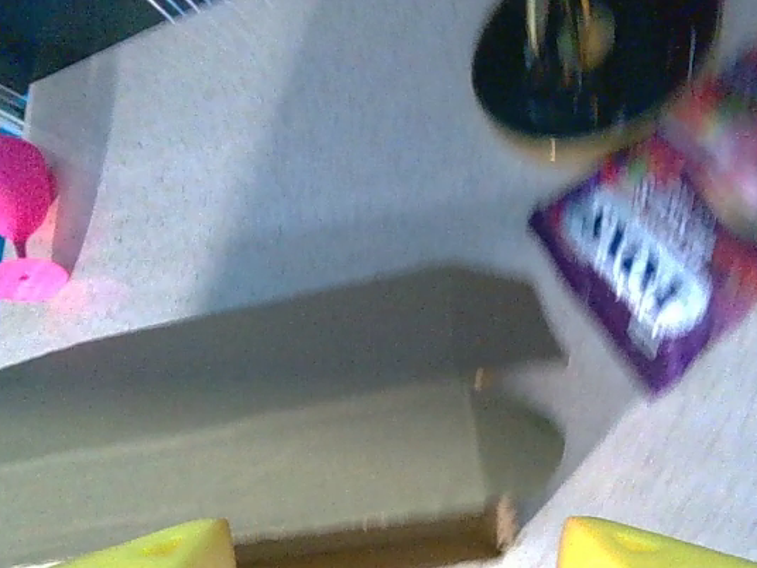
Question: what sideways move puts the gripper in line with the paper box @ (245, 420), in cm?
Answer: I'd say 5.5 cm to the left.

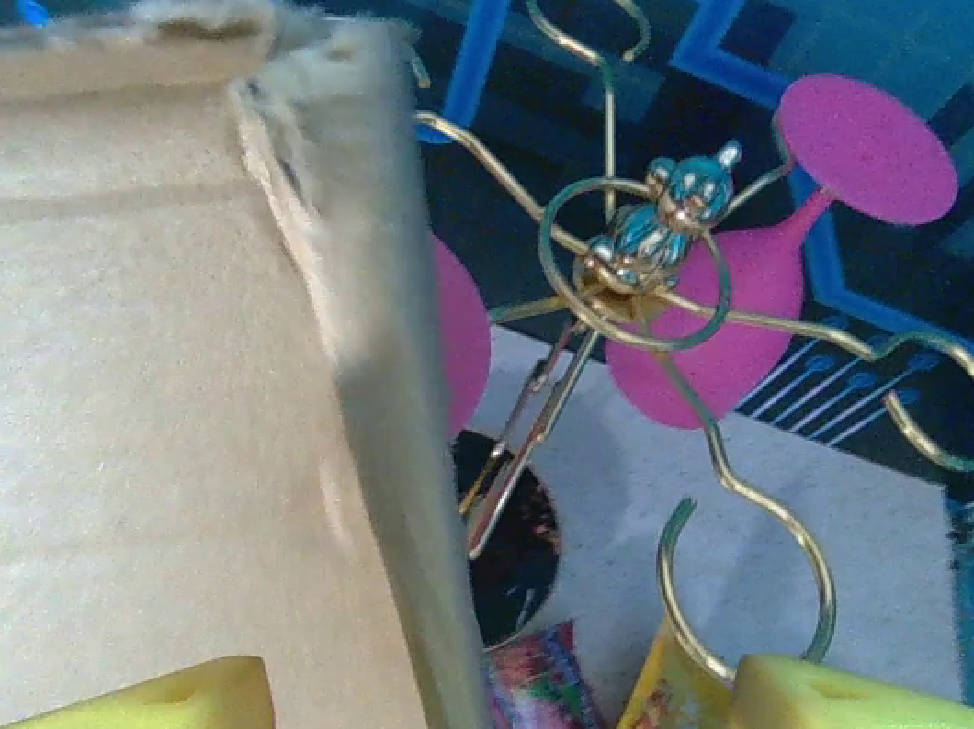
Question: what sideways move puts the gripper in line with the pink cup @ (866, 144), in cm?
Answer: I'd say 14.0 cm to the right.

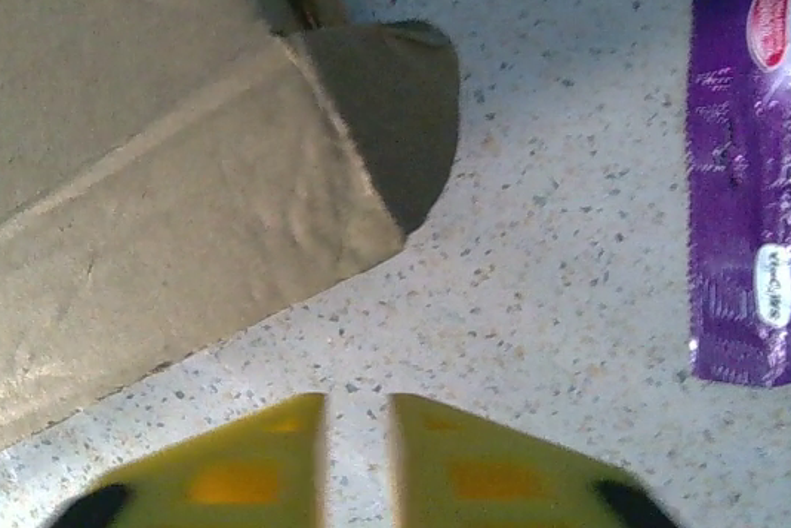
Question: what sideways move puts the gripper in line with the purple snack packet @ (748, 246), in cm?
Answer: I'd say 11.5 cm to the right.

